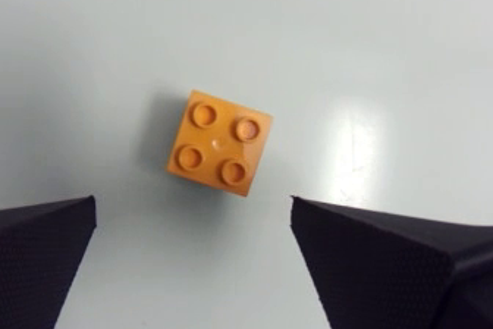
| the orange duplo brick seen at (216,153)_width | 3.1 cm |
